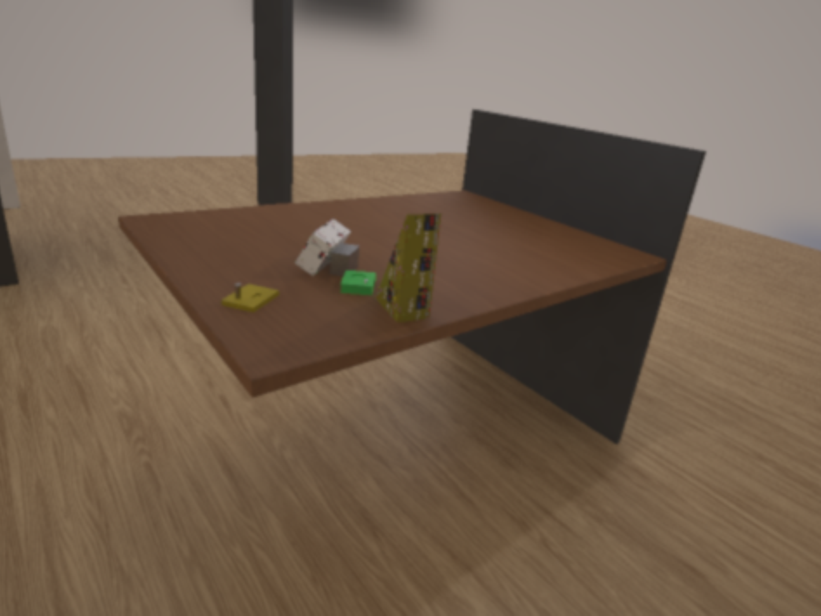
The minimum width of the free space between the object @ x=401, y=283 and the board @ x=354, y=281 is 1.2 centimetres.
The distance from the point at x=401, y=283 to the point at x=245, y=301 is 26.3 centimetres.
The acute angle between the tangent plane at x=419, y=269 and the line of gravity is 0 deg.
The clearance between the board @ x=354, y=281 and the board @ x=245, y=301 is 10.9 centimetres.
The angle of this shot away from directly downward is 65 deg.
